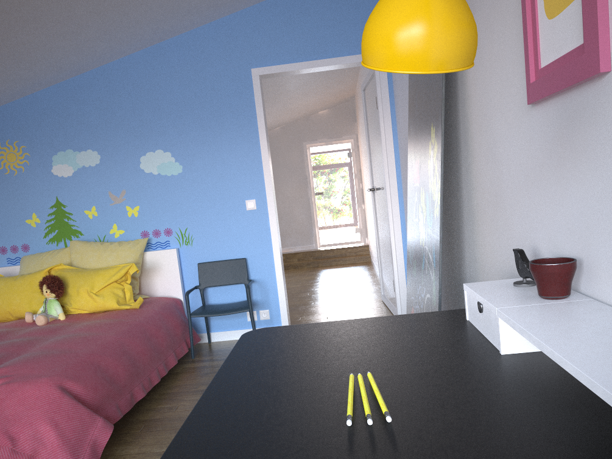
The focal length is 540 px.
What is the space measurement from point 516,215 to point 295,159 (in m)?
9.34

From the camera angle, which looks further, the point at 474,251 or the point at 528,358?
the point at 474,251

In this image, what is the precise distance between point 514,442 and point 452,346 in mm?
461

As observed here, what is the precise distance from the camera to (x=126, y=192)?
4.38 metres

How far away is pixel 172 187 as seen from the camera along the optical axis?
14.3 ft

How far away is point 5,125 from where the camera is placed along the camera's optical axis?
4398 mm

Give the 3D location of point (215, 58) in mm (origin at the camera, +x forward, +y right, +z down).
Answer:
(4263, -705, -1328)

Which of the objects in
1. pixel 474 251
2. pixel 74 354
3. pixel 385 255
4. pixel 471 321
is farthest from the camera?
pixel 385 255

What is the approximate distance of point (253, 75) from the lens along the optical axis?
167 inches

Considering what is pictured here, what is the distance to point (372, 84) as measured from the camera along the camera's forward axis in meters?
4.55

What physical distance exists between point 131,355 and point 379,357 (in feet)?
7.56

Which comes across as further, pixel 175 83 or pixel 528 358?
pixel 175 83

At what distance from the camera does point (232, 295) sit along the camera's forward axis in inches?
173

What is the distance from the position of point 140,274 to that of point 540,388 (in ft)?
12.6

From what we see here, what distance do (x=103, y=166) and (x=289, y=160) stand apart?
260 inches

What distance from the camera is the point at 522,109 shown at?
1444mm

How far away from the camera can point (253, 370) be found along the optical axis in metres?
1.18

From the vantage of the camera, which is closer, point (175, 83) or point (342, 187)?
point (175, 83)

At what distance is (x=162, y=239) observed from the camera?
4394 millimetres

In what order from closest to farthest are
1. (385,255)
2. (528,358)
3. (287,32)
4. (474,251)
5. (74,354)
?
(528,358) → (474,251) → (74,354) → (287,32) → (385,255)

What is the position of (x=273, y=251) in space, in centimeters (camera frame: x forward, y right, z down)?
(434, -26, 17)

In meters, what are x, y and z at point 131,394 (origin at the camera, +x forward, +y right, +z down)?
(2.90, -0.95, 0.90)

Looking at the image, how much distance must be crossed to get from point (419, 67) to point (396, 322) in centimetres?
94
